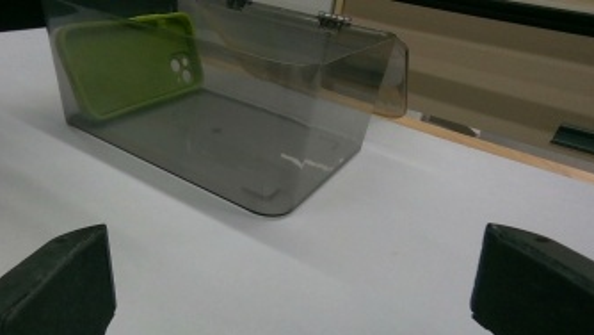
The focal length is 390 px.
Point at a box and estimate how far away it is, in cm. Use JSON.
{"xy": [232, 88], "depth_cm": 21.9}
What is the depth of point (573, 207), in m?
0.310
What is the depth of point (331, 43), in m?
0.342
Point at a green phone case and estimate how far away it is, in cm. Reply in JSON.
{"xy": [130, 59], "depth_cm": 25.2}
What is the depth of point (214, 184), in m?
0.262
